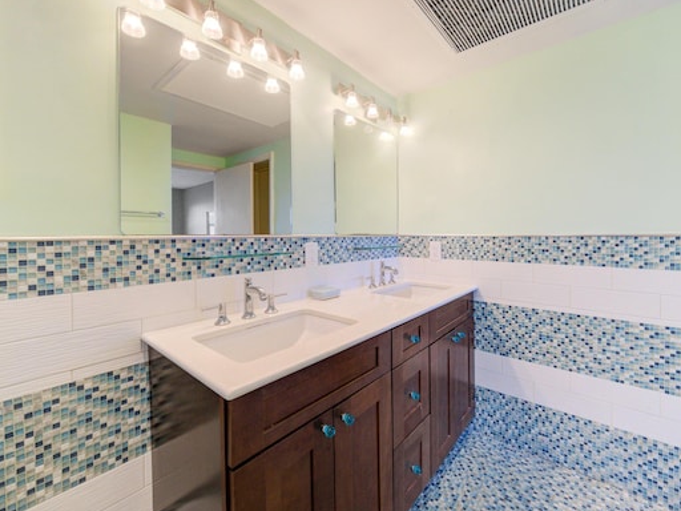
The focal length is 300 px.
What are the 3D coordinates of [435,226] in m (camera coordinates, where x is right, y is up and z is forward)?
(0.69, 0.21, 2.10)

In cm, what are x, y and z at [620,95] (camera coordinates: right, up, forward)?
(141, 81, 140)

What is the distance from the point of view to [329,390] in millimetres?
928

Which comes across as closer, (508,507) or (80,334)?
(80,334)

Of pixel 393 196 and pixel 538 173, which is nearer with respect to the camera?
pixel 538 173

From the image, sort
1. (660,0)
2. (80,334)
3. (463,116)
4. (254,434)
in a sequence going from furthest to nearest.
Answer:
1. (463,116)
2. (660,0)
3. (80,334)
4. (254,434)

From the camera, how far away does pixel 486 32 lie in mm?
1505

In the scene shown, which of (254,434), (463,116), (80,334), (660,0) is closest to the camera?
(254,434)

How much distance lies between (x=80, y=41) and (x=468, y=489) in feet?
7.76

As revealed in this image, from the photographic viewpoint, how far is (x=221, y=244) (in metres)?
1.28

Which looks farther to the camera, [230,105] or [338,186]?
[338,186]

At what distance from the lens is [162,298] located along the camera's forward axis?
112cm

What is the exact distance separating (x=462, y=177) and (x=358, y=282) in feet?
3.22

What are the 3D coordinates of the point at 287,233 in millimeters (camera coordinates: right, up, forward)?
(-254, 113, 1550)

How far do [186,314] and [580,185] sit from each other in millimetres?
1984

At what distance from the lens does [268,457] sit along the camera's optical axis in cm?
77

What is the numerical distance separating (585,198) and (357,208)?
1278mm

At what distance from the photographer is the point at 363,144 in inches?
79.5

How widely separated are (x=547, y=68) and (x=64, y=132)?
2206 mm

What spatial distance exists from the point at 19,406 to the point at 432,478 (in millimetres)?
1676

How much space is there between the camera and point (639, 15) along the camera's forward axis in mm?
1337

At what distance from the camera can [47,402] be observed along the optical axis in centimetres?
92

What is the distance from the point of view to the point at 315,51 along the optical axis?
1653 millimetres
